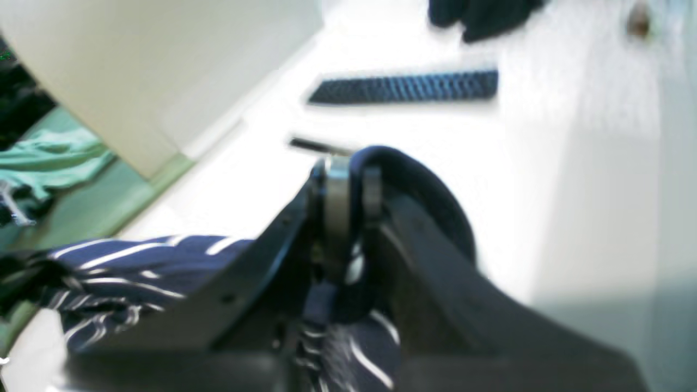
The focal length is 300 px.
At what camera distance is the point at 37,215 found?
0.662 m

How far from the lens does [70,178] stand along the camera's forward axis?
2.327ft

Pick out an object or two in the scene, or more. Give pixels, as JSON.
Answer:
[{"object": "dark slotted vent", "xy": [405, 87]}]

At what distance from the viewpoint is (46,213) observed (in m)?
0.659

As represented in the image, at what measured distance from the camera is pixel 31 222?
0.646 m

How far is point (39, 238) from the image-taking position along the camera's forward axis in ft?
2.007
